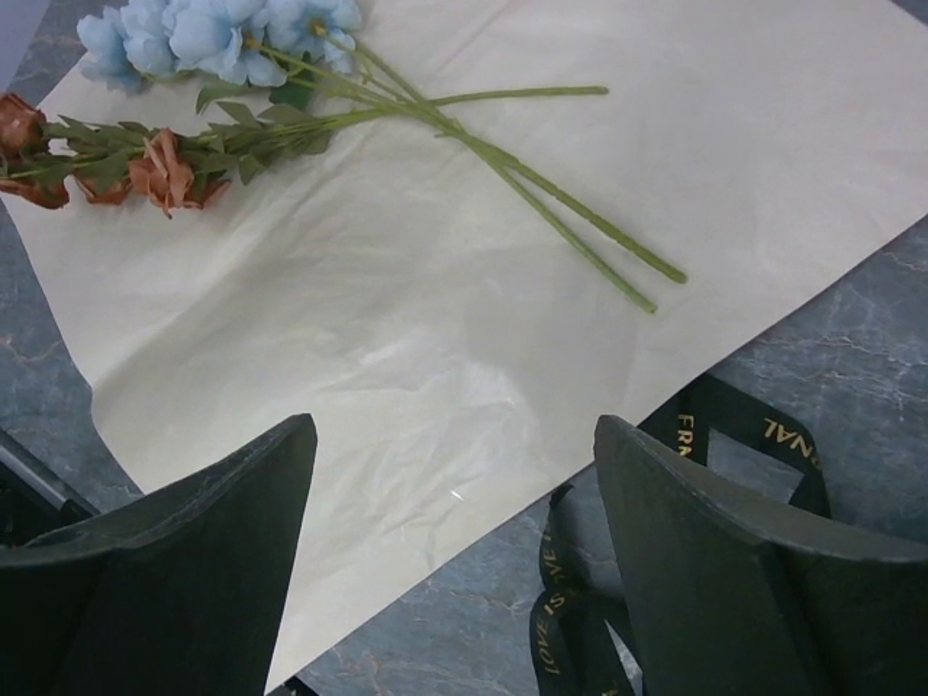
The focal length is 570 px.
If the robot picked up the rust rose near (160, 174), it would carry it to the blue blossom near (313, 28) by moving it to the right in the frame.
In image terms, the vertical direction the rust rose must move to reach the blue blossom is up.
